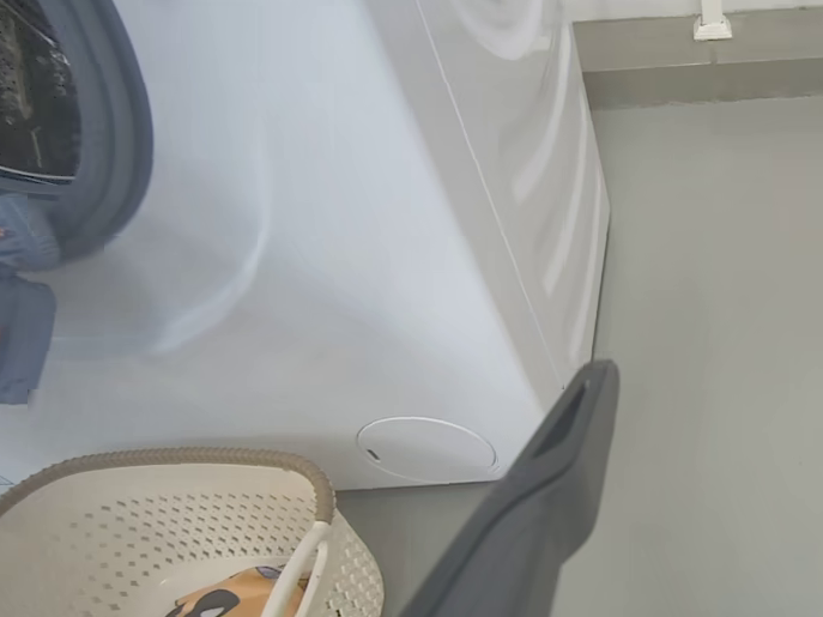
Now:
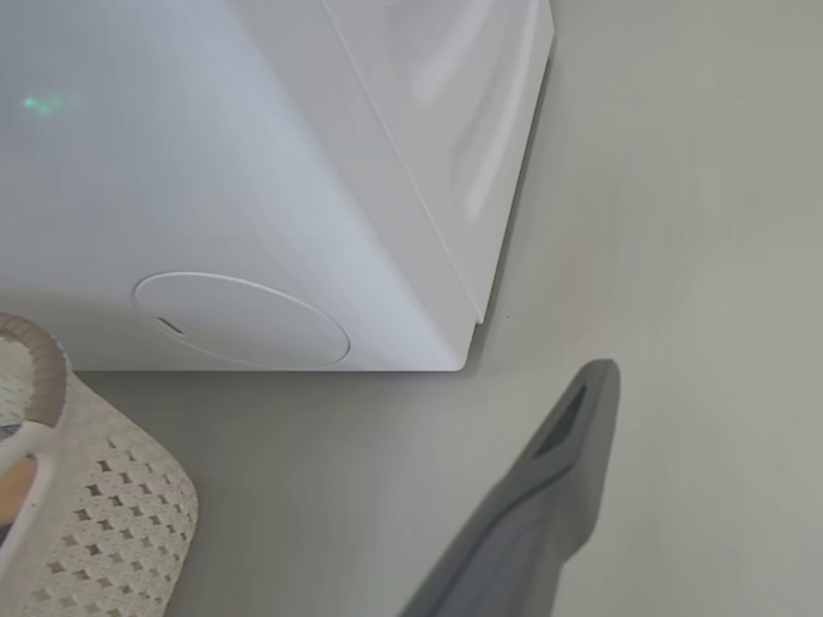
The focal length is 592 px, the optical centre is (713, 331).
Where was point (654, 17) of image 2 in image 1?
[685, 188]
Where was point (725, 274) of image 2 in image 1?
[755, 387]
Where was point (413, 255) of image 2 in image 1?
[545, 394]
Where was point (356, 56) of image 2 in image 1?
[521, 279]
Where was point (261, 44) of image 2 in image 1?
[486, 287]
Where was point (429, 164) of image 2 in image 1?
[551, 332]
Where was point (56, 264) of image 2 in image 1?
[312, 416]
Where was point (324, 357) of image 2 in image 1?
[473, 470]
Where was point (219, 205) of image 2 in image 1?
[436, 373]
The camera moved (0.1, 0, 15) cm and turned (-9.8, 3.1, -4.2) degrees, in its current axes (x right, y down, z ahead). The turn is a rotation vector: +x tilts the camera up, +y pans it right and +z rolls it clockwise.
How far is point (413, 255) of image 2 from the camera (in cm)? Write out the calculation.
Same point in image 1: (545, 394)
Lens distortion: small
With the camera's turn undone = (545, 394) rotated by (9.8, -3.1, 4.2) degrees = (510, 279)
Shift in x = 510 - 413 = 97 px
Pixels from centre = 510 - 713 = -203 px
Depth = (focal length * move right - pixels from centre * move ahead) / shift = (592 * 0.1 - (-203) * 15) / 97 = (59.2 - (-3045)) / 97 = 3104.2 / 97 = 32.0 cm
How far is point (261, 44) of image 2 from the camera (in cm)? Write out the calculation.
Same point in image 1: (486, 287)
Lens distortion: too large to triangulate
Estimated depth ~ 20.2 cm
